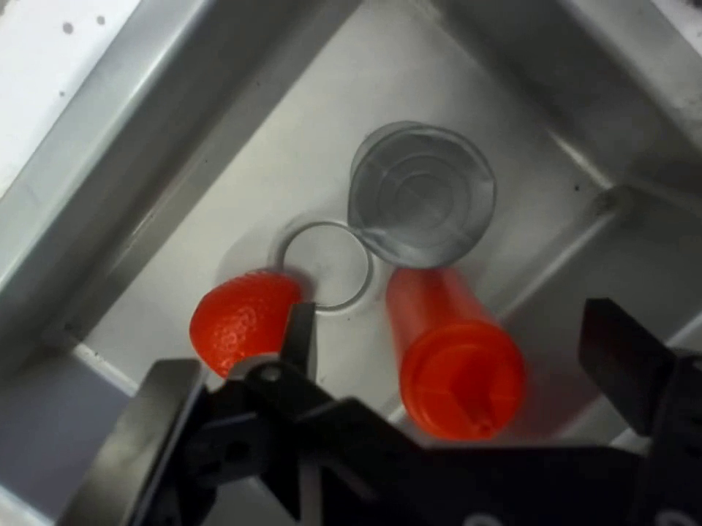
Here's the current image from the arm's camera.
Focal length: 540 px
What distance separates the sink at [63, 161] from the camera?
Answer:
14.9 cm
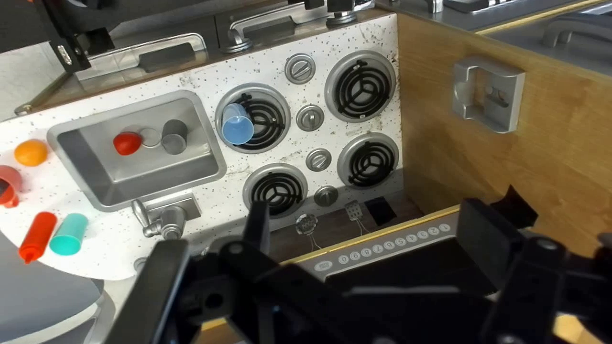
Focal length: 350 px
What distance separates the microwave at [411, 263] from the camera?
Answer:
45.6 cm
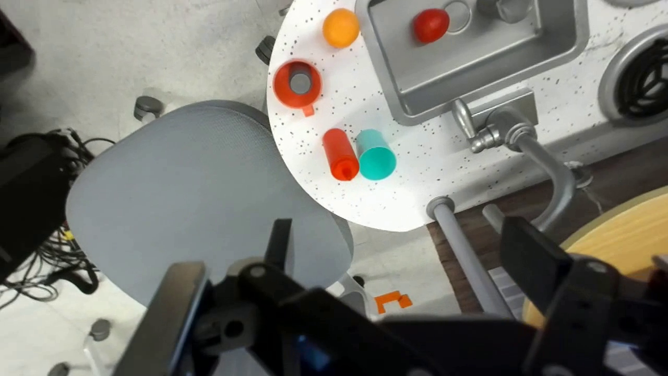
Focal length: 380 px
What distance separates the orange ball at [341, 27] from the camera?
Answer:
41.6 cm
